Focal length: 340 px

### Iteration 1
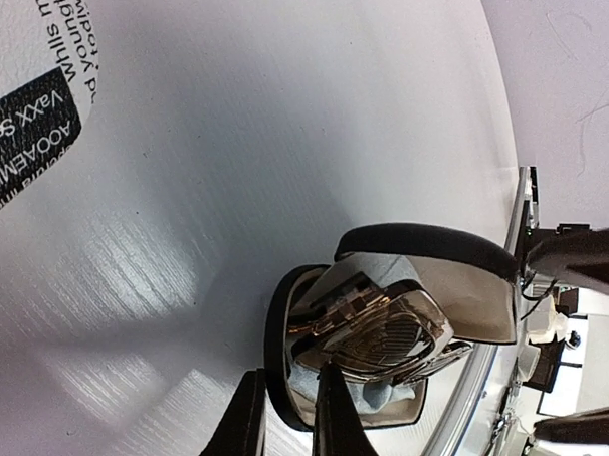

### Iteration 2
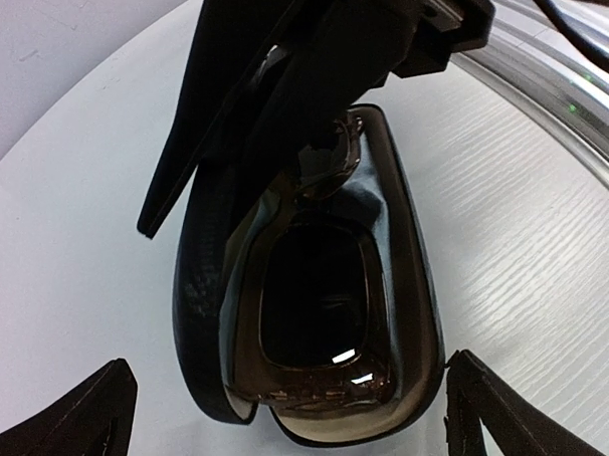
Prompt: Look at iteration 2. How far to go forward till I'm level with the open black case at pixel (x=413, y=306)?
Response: 1.1cm

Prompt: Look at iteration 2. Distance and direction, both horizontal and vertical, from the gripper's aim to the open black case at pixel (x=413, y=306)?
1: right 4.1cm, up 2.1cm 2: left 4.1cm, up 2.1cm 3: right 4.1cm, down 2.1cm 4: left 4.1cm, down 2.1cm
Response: 1

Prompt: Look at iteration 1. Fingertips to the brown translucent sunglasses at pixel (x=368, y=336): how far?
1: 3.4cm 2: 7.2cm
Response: 1

